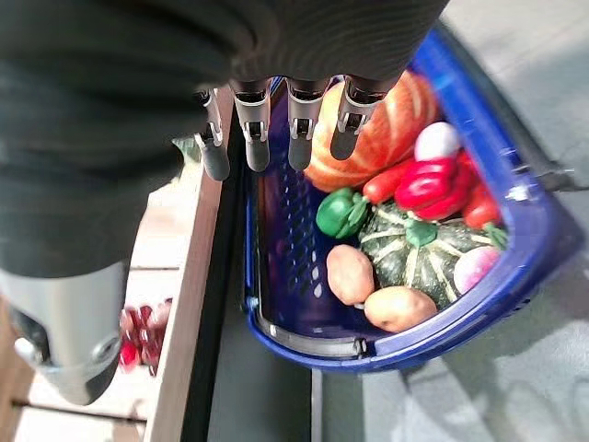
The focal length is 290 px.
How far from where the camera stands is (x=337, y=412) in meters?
0.64

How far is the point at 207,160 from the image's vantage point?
161 mm

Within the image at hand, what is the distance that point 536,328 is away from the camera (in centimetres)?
43.7

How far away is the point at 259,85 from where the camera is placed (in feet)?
0.41

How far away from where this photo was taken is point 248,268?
0.39 metres

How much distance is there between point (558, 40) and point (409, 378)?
666mm

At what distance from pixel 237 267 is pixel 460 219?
31.0cm

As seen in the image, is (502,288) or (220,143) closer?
(220,143)

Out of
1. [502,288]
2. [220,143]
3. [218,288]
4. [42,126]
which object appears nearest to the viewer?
[42,126]

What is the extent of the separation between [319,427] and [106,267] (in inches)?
28.71

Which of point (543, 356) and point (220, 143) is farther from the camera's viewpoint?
point (543, 356)

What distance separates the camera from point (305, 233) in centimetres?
47.9

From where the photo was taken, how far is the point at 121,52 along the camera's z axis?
4.4cm

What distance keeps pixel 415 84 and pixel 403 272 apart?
0.852 ft

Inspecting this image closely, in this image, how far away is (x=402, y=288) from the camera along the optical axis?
0.39 m

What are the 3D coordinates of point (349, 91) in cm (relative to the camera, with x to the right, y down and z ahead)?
(2.9, -6.4, 12.8)

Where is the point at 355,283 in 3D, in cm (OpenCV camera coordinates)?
(10.7, 6.8, 42.1)
